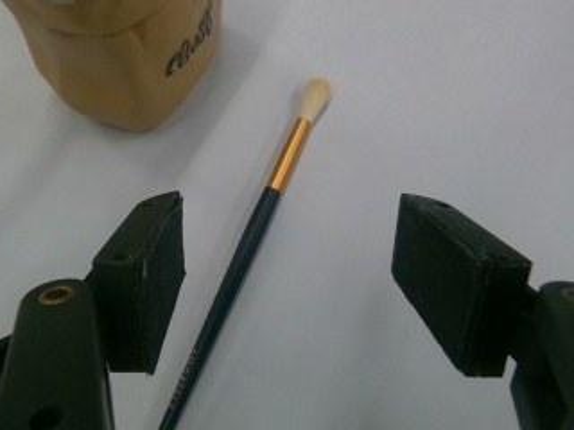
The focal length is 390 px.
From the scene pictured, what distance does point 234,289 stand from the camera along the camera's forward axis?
15.8 centimetres

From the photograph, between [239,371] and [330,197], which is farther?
[330,197]

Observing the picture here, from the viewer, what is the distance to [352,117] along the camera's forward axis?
18.4 cm

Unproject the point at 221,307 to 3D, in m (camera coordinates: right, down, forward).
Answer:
(-0.027, 0.037, 0.155)

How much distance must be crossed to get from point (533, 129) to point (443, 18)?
70 millimetres

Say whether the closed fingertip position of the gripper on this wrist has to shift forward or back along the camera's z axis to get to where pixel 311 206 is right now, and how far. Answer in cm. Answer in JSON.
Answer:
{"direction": "forward", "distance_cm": 6.0}

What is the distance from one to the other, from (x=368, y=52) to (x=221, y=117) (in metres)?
0.079

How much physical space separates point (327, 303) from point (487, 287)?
0.307ft

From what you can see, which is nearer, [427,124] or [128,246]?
[128,246]

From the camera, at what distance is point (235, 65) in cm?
18.4

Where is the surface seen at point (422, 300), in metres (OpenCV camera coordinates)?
(0.031, 0.020, 0.094)

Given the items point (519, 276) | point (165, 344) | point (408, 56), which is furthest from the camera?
point (408, 56)

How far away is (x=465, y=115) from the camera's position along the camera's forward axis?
0.190 meters

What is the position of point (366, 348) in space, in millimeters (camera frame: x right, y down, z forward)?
(32, 54, 161)

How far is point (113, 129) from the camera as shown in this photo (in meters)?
0.170

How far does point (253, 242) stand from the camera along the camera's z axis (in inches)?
6.40

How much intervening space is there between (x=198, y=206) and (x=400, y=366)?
106 mm

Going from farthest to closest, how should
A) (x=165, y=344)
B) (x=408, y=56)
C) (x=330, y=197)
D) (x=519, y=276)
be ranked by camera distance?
(x=408, y=56) → (x=330, y=197) → (x=165, y=344) → (x=519, y=276)

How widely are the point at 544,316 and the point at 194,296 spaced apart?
12.1 cm

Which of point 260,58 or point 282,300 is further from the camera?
point 260,58

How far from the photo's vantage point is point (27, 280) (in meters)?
0.152

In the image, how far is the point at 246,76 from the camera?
183 millimetres

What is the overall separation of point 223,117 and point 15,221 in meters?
0.101

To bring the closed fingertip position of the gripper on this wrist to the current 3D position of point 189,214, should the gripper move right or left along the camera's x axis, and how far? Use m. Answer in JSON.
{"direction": "left", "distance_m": 0.042}

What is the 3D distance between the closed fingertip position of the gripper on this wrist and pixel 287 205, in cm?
5.9

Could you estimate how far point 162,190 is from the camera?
0.546 ft

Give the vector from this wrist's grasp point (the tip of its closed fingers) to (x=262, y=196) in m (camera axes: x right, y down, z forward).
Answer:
(-0.010, -0.010, 0.054)
